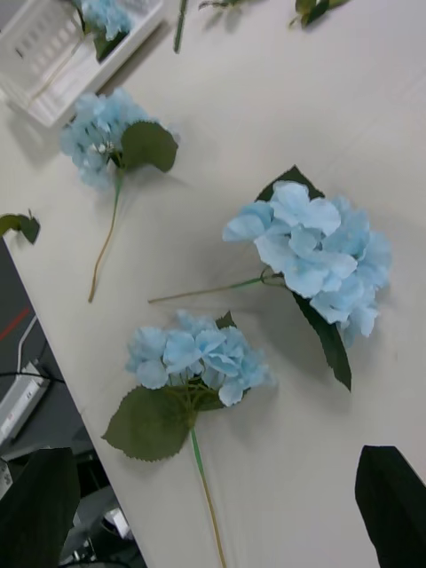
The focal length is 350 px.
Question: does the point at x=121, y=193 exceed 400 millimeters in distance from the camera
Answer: yes

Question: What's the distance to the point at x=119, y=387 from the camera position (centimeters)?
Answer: 44.8 centimeters, roughly.

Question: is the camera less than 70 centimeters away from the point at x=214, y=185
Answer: yes

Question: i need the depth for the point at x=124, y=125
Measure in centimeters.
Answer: Its depth is about 51.2 centimeters.

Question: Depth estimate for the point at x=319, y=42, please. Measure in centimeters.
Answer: 49.5 centimeters or so.

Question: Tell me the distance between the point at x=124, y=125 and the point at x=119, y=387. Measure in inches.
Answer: It's about 14.7 inches.

